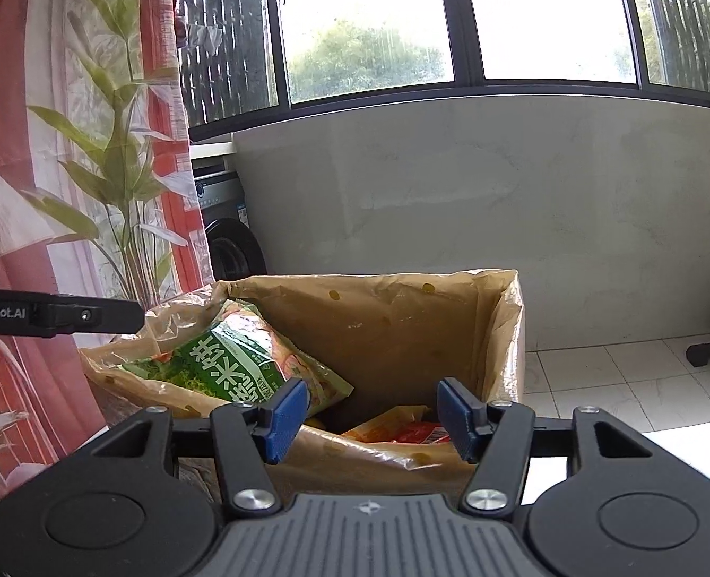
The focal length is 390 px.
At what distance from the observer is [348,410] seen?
370 mm

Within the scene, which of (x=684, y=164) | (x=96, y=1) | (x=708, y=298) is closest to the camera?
(x=96, y=1)

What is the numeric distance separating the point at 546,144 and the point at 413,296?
3.834 feet

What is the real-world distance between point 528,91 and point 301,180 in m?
0.913

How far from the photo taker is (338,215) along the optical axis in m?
1.444

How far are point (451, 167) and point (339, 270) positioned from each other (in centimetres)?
57.3

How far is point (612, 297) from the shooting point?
4.318ft

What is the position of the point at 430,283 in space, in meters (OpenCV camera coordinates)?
(0.062, -0.004, 0.326)

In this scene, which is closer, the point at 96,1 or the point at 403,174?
the point at 96,1

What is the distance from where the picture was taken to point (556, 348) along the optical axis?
1445 mm

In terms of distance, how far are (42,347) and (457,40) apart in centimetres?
155.5

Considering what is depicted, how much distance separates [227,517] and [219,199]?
136.3 centimetres

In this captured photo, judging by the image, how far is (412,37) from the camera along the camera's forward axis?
1.290 metres

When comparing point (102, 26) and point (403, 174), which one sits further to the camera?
point (403, 174)

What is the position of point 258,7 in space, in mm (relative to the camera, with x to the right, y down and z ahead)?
(-427, -1208, 1360)

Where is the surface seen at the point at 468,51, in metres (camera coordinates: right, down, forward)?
(0.418, -0.892, 1.259)

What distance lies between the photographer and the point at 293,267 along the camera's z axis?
156.1 cm

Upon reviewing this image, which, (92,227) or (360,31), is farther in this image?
(360,31)

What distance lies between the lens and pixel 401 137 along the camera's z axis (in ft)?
4.260

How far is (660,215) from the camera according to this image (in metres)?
1.154

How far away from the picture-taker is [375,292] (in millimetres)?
339

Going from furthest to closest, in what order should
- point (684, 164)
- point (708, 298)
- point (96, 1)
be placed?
point (708, 298), point (684, 164), point (96, 1)

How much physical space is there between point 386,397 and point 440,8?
1.485 metres
